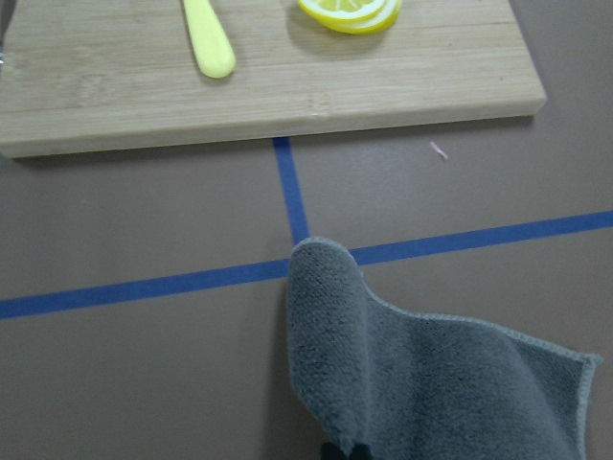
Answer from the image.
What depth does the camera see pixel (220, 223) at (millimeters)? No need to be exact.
249 mm
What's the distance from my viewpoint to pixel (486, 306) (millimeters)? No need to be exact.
240 mm
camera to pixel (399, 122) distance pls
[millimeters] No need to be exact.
274 mm
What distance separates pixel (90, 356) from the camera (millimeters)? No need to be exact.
221 mm
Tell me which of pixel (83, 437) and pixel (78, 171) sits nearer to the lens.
pixel (83, 437)
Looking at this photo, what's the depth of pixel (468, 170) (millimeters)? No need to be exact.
271 mm
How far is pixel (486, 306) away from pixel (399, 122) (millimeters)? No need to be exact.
120 mm
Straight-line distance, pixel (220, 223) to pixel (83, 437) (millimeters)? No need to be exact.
123 mm
